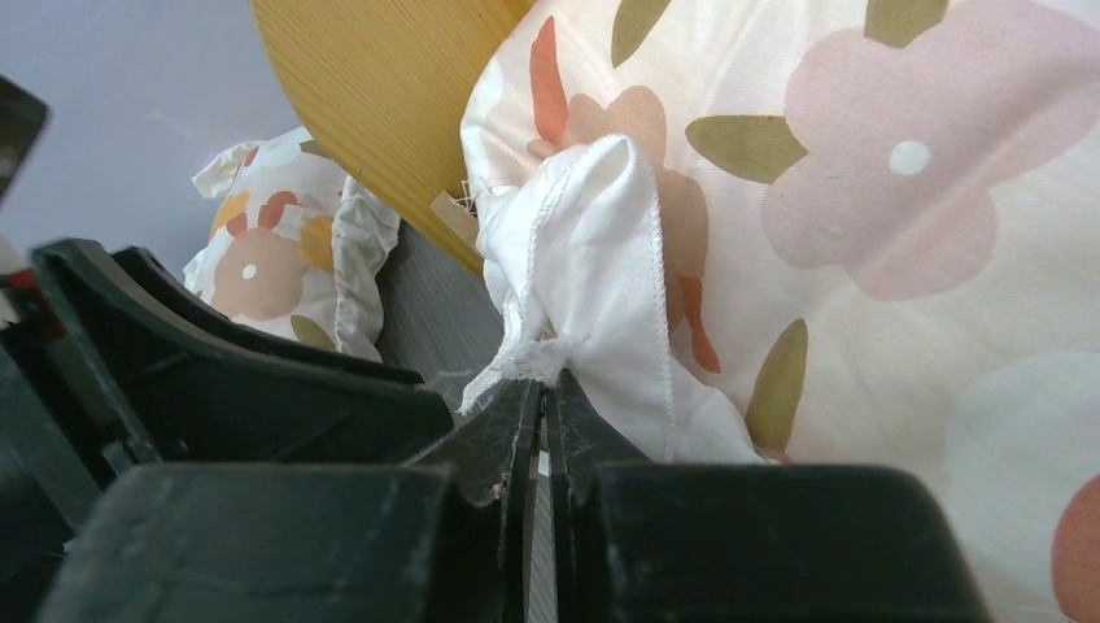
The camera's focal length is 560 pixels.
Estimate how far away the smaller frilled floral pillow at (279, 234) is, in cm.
37.2
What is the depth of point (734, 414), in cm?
13.7
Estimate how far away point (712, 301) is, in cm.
14.2
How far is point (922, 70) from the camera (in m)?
0.102
